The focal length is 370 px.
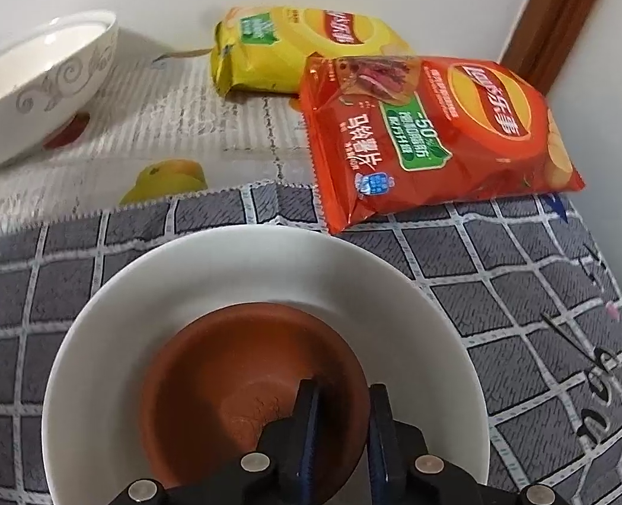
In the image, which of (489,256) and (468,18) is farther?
(468,18)

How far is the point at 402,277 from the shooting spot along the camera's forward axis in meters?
0.109

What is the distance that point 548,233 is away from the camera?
0.738ft

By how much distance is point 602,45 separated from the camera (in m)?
0.266

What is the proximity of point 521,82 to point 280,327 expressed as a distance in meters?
0.236

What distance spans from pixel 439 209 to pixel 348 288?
0.414 ft

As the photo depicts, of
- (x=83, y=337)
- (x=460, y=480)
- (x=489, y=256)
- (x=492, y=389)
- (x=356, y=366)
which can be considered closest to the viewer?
(x=460, y=480)

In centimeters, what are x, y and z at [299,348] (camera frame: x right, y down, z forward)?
(-0.4, 3.1, 11.8)

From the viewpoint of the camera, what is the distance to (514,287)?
185 mm

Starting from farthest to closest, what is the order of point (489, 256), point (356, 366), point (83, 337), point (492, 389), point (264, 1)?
point (264, 1) → point (489, 256) → point (492, 389) → point (356, 366) → point (83, 337)

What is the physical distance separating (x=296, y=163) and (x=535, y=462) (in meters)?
0.201

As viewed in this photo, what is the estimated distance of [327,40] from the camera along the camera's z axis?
0.259m

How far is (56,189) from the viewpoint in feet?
0.607

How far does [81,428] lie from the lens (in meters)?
0.078

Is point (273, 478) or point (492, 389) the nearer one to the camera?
point (273, 478)

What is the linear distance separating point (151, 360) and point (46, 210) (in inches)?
5.64

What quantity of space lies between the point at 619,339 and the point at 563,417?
79mm

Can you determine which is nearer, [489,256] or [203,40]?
[489,256]

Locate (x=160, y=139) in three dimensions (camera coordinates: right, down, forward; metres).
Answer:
(-0.103, -0.079, 0.228)

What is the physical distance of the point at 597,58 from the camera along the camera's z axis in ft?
0.921

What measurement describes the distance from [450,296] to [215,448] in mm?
133

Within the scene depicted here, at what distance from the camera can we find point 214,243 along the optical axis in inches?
4.41

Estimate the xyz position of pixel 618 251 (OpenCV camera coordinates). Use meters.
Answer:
(0.335, -0.015, 0.298)
